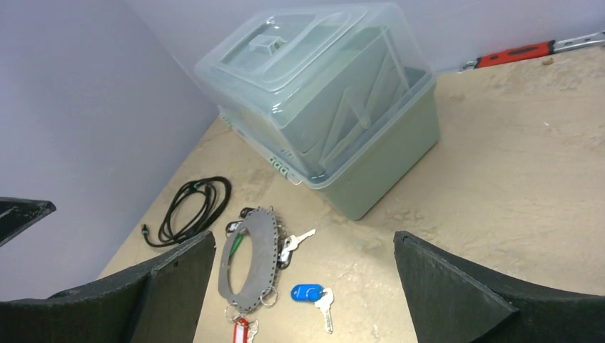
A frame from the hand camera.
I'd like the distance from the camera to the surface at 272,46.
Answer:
about 44.3cm
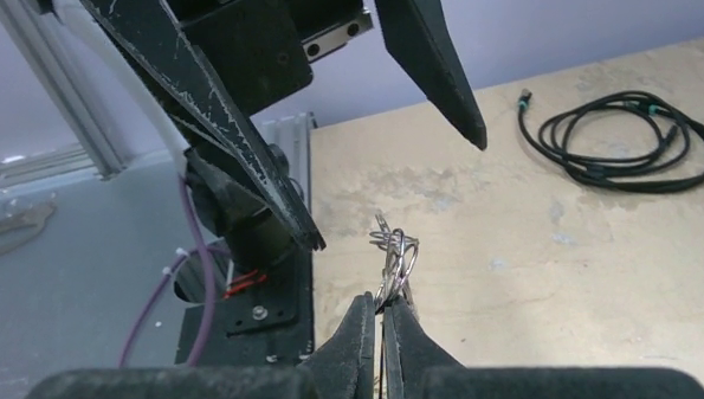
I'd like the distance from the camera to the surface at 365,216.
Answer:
about 59.0cm
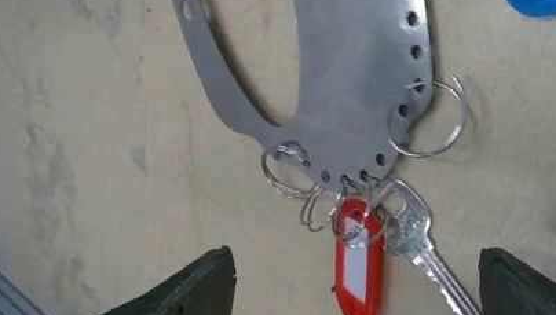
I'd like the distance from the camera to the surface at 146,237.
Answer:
about 34.2cm
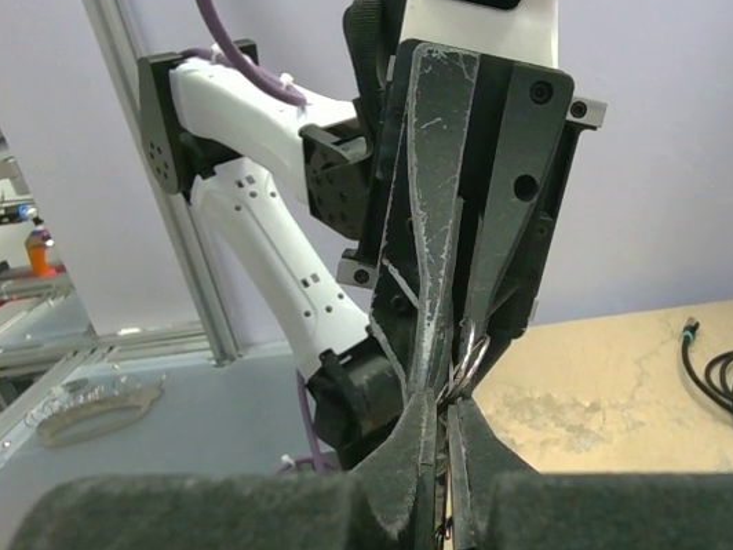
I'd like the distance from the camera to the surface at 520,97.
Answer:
about 18.8cm
